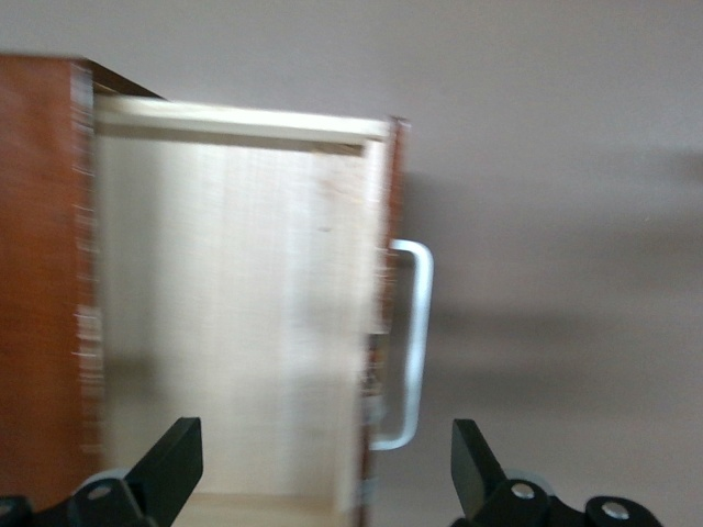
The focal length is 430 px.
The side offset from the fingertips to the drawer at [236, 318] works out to 0.087 metres left.
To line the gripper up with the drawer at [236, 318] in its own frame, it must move 0.004 metres up.
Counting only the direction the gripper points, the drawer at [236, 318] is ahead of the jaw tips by 0.186 metres.
